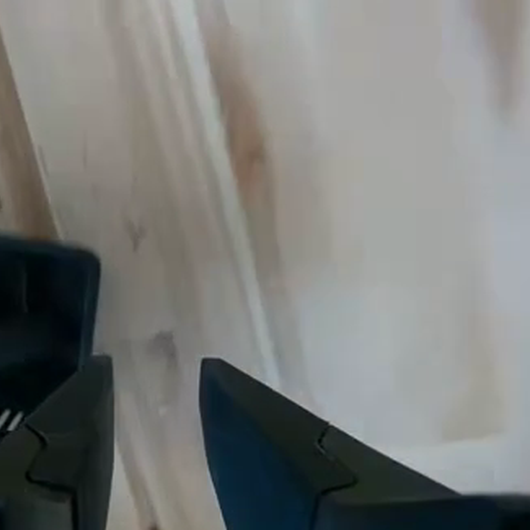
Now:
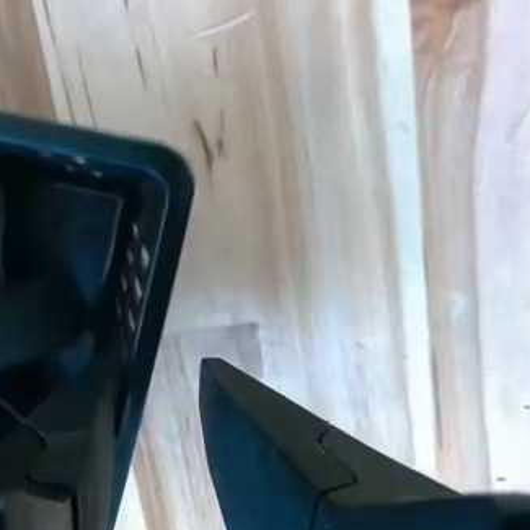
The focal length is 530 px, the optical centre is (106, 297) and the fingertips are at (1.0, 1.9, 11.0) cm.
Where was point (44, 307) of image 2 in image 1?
[50, 325]
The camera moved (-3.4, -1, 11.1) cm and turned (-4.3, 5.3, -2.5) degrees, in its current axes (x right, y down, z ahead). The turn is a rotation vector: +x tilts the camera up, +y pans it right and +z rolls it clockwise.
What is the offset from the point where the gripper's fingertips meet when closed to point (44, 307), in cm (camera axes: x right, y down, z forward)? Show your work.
Match in image 1: (50, 325)
Lens distortion: small
Without the rotation = (50, 325) rotated by (4.3, -5.3, 2.5) degrees = (0, 282)
Disparity in x = 0 - 44 = -44 px
Pixels from centre = 0 - 106 = -106 px
Depth = (focal length * move right - pixels from centre * move ahead) / disparity = (530 * (-3.4) - (-106) * 11.1) / (-44) = (-1802 - (-1176.6)) / (-44) = -625.4 / (-44) = 14.2 cm
Right of the camera = (x - centre x) * depth / focal length = (44 - 106) * 14.2 / 530 = -1.7 cm
Down from the camera = (y - centre y) * depth / focal length = (307 - 297) * 14.2 / 530 = 0.3 cm
From the fingertips = (right, down, depth) - fingertips = (-1.7, 0.3, 14.2) - (1.0, 1.9, 11.0) = (-2.7, -1.6, 3.2) cm
Between the fingers? no
